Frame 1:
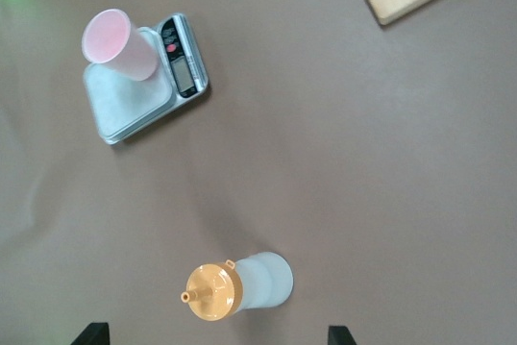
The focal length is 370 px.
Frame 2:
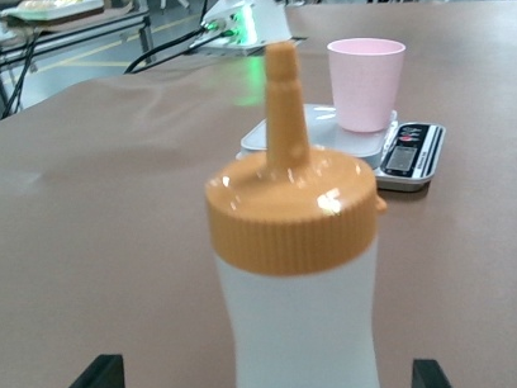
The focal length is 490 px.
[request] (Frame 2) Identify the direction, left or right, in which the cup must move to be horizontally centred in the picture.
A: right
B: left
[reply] B
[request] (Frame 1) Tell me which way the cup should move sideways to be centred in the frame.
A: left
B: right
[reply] B
